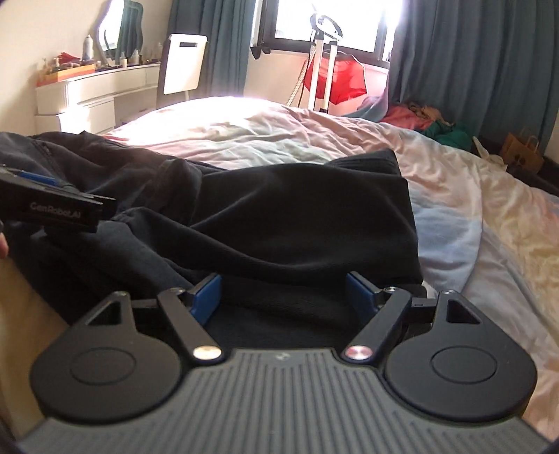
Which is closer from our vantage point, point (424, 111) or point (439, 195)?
point (439, 195)

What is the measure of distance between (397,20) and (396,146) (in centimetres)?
123.8

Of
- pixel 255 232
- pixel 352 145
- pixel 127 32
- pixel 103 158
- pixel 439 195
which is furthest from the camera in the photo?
pixel 127 32

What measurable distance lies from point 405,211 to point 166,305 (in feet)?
0.679

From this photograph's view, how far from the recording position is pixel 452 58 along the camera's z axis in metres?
1.229

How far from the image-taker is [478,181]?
0.523 m

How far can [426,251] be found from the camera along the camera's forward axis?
11.35 inches

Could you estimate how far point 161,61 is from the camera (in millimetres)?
1149

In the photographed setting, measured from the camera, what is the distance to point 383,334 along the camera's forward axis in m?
0.065

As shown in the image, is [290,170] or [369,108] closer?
[290,170]

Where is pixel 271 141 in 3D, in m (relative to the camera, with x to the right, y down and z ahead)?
(-0.027, -0.158, 0.522)

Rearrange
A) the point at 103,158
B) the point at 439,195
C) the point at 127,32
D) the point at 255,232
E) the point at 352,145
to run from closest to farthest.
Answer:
1. the point at 255,232
2. the point at 103,158
3. the point at 439,195
4. the point at 352,145
5. the point at 127,32

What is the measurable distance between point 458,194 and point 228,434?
567 mm

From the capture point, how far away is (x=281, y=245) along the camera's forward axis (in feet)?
0.671

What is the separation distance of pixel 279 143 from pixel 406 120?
3.832 feet

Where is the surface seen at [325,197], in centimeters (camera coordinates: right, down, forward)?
(3.4, -1.7, 21.7)

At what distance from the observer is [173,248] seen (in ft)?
0.595

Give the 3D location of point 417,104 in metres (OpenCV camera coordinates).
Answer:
(0.880, -0.756, 1.460)

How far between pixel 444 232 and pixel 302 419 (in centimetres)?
37.2

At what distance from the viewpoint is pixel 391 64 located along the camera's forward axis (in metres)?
1.278

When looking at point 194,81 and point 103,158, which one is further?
point 194,81

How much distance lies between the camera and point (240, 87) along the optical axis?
179.1 cm

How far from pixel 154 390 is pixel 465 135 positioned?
1510mm
